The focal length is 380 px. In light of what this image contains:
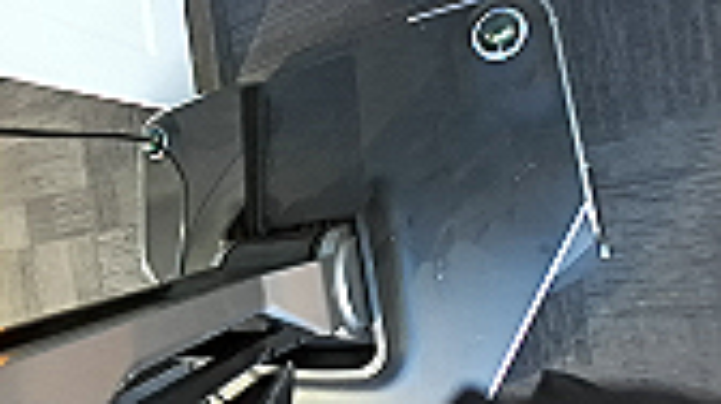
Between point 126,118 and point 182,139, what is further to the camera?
point 126,118

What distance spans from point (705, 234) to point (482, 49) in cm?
47.1

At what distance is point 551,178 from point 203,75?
2.800ft

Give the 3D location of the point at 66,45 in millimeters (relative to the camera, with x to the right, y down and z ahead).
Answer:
(-557, -314, 729)

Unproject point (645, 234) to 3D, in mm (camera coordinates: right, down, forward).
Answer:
(468, 46, 589)

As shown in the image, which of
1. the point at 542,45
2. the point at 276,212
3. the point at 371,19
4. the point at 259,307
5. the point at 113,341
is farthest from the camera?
the point at 371,19

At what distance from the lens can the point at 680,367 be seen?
1.922 ft

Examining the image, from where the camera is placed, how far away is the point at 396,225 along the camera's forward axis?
44.6 centimetres

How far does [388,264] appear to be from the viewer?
1.468 ft

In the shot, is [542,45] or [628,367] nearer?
[542,45]

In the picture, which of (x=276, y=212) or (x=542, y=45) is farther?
(x=276, y=212)

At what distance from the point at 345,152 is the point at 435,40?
178 millimetres

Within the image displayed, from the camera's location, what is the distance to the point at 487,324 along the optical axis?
39.8cm

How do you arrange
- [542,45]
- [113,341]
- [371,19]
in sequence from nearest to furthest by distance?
1. [113,341]
2. [542,45]
3. [371,19]

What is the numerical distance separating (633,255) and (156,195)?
0.786 m

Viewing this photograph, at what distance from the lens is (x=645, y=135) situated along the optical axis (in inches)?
22.79

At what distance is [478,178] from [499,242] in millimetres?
73

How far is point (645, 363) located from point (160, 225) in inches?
32.49

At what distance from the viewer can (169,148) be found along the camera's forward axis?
0.619 meters

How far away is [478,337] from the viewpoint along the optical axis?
0.401 m

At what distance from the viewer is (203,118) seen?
1.949ft

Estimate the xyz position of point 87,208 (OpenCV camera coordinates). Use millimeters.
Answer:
(-793, 10, 1126)

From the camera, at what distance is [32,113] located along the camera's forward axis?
1187 mm
